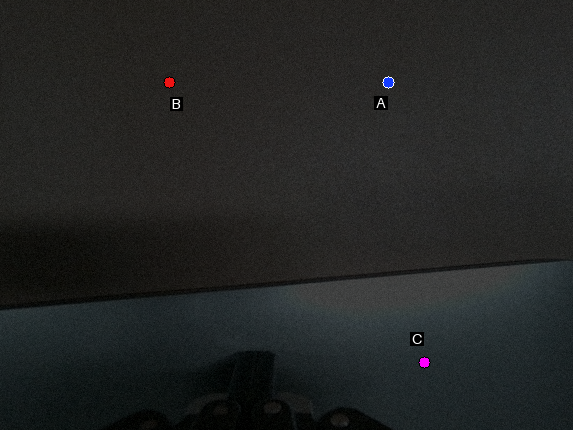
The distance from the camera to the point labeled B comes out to 16.1 cm.
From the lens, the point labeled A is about 17.1 cm away.
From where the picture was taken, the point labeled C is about 17.2 cm away.
